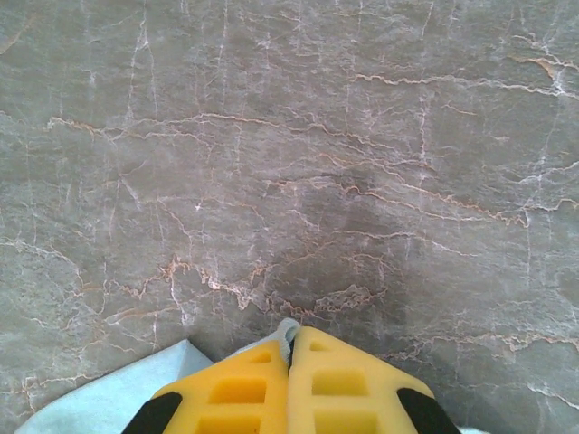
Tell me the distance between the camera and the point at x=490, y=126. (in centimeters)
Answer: 12.4 cm
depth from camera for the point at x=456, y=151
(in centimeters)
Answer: 12.6 cm
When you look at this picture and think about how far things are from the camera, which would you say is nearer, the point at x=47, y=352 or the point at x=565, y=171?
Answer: the point at x=565, y=171
